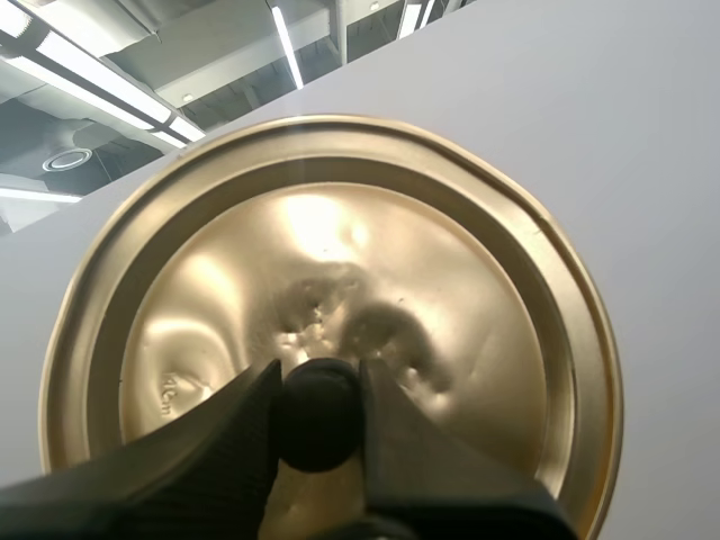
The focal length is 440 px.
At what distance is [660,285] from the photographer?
0.358 metres

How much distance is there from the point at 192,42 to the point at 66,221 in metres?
1.162

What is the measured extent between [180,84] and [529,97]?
4.606ft

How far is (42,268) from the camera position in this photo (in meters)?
0.382

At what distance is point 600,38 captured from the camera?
415 mm

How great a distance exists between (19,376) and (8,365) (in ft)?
0.047

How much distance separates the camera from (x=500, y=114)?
403 mm

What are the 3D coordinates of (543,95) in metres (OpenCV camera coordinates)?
(0.164, -0.162, 0.404)

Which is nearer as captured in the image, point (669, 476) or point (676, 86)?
point (669, 476)

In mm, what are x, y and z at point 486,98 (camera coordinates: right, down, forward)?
(111, -159, 407)

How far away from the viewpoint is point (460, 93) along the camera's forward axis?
410mm

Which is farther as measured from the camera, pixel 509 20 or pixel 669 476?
pixel 509 20

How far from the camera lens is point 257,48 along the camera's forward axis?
1.452m

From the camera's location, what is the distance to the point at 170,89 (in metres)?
1.460

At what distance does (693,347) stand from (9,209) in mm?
1362

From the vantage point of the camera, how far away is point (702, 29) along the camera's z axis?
410mm
